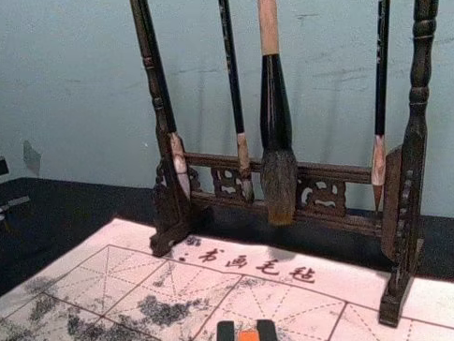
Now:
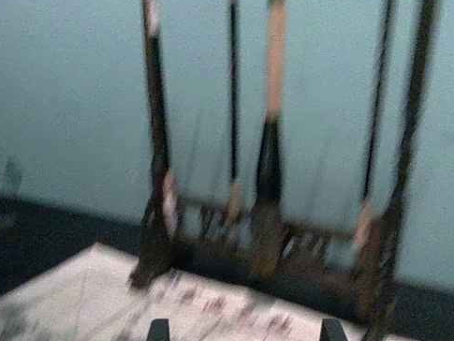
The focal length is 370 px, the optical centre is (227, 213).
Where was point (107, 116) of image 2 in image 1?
[109, 87]
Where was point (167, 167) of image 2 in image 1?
[171, 129]
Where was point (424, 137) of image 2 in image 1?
[443, 61]
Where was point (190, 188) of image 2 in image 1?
[202, 150]
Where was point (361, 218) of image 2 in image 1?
[377, 155]
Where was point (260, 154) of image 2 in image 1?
[263, 100]
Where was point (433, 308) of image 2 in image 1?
out of view
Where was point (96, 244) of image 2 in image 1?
[116, 218]
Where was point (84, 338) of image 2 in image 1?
[112, 307]
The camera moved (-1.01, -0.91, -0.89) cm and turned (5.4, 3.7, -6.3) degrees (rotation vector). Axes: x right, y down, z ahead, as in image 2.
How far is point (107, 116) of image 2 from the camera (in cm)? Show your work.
Match in image 1: (109, 87)
Lens distortion: small
With the camera's turn undone = (109, 87) rotated by (-5.4, -3.7, 6.3) degrees = (99, 109)
Disparity in x = 99 - 107 = -8 px, too small to triangulate
Depth ~ 57.2 cm
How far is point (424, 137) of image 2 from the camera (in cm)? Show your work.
Match in image 1: (443, 61)
Lens distortion: small
With the camera's turn undone = (443, 61) rotated by (-5.4, -3.7, 6.3) degrees = (419, 126)
Disparity in y = 126 - 137 = -11 px
Pixels from centre = 126 - 213 = -87 px
Depth = (focal length * move down - pixels from centre * move ahead) / disparity = (370 * (-0.91) - (-87) * (-0.89)) / (-11) = (-336.7 - 77.43) / (-11) = -414.13 / (-11) = 37.6 cm
